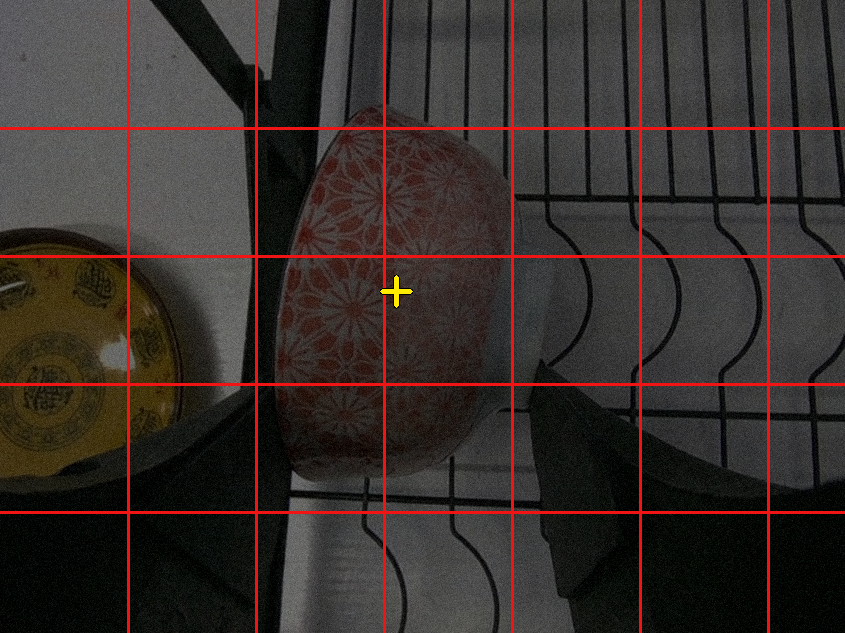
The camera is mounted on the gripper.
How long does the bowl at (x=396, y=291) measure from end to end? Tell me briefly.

Best guess, 3.5 in.

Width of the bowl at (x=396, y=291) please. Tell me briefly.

I'd put it at 2.5 in.

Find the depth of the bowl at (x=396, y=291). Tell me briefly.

That's 4.4 in.

